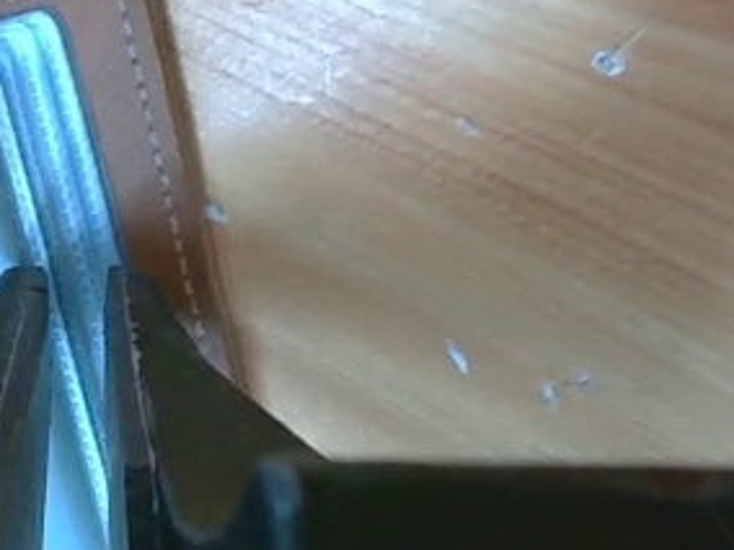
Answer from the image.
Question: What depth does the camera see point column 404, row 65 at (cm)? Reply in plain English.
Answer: From where the picture was taken, point column 404, row 65 is about 13.1 cm away.

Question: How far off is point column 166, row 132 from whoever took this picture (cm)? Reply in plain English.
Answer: The camera's distance to point column 166, row 132 comes out to 14.1 cm.

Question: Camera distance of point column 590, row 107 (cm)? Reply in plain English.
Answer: Judging by eye, point column 590, row 107 is 12.7 cm from the camera.

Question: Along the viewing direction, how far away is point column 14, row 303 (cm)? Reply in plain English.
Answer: From where the picture was taken, point column 14, row 303 is about 12.1 cm away.

